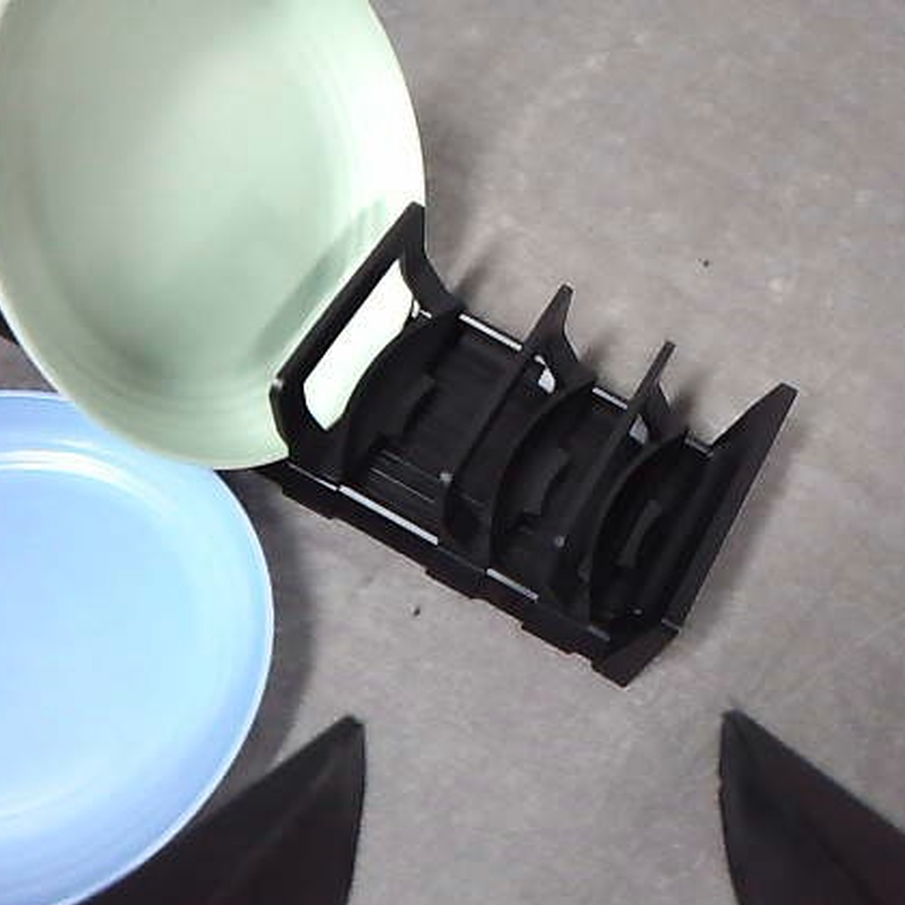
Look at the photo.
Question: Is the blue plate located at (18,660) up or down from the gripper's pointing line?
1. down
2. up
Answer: 1

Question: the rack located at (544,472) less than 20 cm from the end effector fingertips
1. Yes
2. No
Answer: 2

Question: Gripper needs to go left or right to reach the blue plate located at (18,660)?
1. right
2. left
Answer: 2

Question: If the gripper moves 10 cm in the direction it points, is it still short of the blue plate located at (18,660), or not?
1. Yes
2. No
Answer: 1

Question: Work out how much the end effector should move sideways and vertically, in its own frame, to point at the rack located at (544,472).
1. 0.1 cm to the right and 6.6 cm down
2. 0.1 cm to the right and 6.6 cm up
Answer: 1

